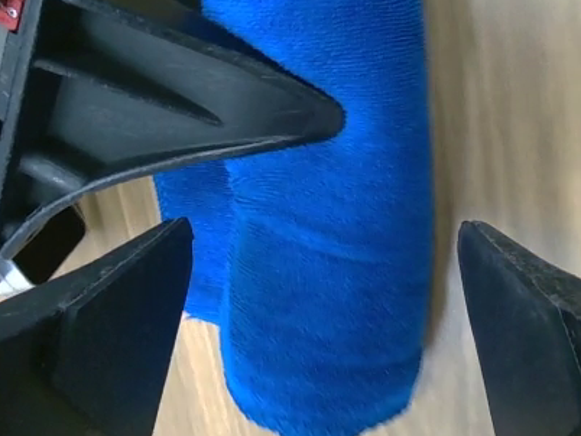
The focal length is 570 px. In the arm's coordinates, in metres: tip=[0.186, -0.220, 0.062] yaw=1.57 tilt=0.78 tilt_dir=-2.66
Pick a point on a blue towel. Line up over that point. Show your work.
Blue towel: pixel (343, 175)
Going straight down, the gripper lands at: (343, 217)
Offset right in the image ≈ -0.001 m
Offset up in the image ≈ 0.011 m
Image right, in the arm's axes = (cos(yaw), sin(yaw)) = (cos(1.57), sin(1.57)) = (0.001, 1.000)
Image up, in the arm's axes = (-sin(yaw), cos(yaw)) = (-1.000, 0.001)
Move = offset right × image right + offset up × image up = -0.001 × (0.001, 1.000) + 0.011 × (-1.000, 0.001) = (-0.011, -0.001) m
New position = tip + move = (0.186, -0.220) + (-0.011, -0.001) = (0.175, -0.221) m
Length of the move = √((-0.011)² + (-0.001)²) = 0.011 m
Already lined up (within 0.02 m)? 0.011 < 0.02, so yes
